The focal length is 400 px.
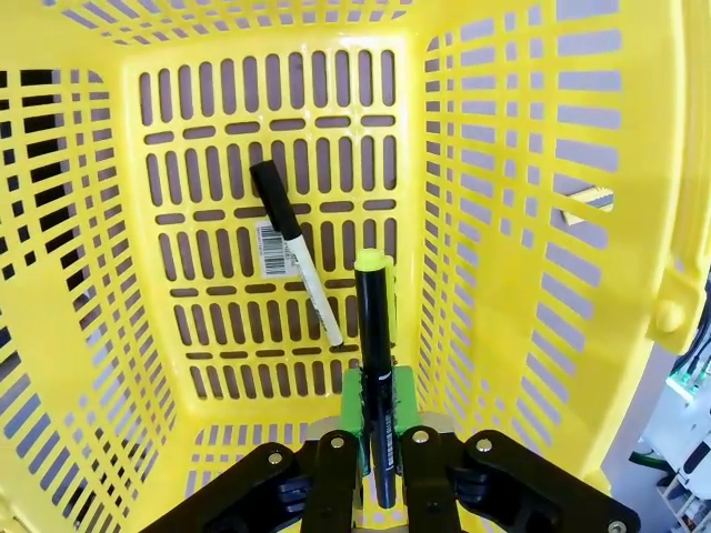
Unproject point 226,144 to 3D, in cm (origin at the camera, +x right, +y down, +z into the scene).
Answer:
(-7.8, -7.7, 23.0)

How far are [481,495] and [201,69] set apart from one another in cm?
25.4

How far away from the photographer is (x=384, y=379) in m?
0.135

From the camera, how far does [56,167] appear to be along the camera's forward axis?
16.4 centimetres

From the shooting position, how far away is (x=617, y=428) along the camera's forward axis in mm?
110

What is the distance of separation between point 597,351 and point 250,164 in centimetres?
21.1

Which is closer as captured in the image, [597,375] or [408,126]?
[597,375]

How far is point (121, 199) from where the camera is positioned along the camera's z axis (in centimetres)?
22.3

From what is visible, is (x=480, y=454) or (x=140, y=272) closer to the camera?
(x=480, y=454)

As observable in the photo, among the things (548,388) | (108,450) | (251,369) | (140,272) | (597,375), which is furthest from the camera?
(251,369)

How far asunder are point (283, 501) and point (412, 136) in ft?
0.700

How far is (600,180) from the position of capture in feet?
0.336

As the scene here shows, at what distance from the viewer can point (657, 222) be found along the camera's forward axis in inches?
3.25

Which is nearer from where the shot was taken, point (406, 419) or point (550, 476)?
point (550, 476)

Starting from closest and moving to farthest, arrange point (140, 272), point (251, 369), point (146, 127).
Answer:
point (146, 127) → point (140, 272) → point (251, 369)

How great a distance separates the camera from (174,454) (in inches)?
10.30

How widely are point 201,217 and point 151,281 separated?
61mm

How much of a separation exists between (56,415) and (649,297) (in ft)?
0.806

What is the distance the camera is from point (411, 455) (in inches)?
3.75

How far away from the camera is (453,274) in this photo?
217 millimetres

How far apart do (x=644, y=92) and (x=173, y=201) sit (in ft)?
0.833

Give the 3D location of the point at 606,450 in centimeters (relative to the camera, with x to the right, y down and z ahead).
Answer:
(9.1, 6.5, 11.4)

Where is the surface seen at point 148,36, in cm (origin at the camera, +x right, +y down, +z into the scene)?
(-11.3, -12.9, 17.5)
